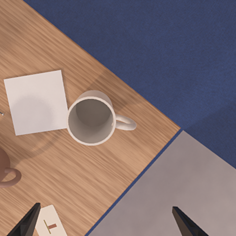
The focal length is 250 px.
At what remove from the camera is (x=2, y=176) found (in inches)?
17.13

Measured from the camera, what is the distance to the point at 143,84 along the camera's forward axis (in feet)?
3.839

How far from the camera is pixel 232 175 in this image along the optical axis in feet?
2.461

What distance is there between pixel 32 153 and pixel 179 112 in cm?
86.3

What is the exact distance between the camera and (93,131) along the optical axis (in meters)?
0.426

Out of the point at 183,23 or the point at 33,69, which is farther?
the point at 183,23

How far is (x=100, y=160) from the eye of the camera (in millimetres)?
480

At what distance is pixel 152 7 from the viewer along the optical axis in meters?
1.112

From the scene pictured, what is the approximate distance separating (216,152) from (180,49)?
50.9 centimetres

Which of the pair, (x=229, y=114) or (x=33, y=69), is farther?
(x=229, y=114)

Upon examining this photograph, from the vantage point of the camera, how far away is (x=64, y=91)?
447 millimetres

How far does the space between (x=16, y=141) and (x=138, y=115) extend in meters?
0.234

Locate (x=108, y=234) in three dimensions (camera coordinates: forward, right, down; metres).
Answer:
(1.120, -0.043, 0.513)

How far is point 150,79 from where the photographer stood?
1.168 metres

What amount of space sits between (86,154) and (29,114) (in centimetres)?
13.0

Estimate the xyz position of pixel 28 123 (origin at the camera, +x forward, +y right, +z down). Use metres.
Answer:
(0.453, -0.165, 0.009)
